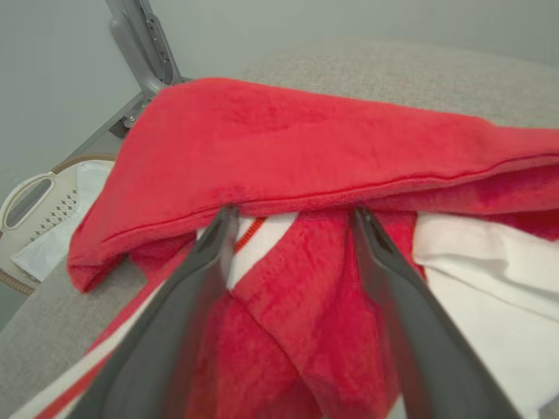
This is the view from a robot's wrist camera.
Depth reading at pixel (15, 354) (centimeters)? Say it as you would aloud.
twelve centimetres
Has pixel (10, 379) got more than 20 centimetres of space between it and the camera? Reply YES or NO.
NO
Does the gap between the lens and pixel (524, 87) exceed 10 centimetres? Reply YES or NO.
YES
